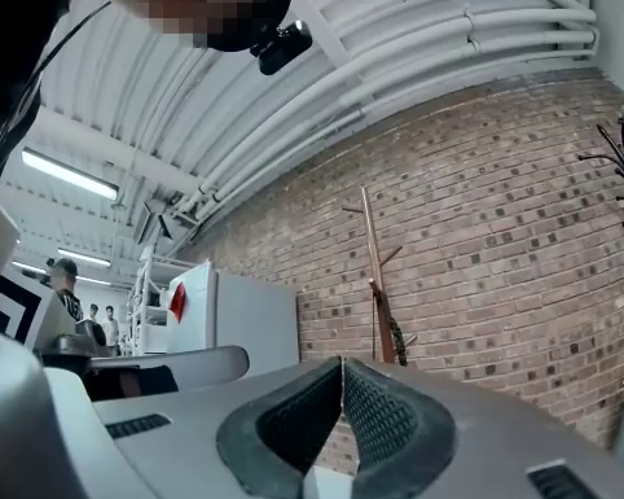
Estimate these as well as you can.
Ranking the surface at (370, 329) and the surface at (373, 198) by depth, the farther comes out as the surface at (373, 198).
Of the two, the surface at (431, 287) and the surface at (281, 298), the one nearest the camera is the surface at (431, 287).
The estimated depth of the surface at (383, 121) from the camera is 1.197 m.
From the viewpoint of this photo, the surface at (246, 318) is 0.819 m away.
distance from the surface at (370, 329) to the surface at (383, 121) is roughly 1.368 m
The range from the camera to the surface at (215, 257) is 2.142 m.
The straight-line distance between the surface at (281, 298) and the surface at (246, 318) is 0.243 m.
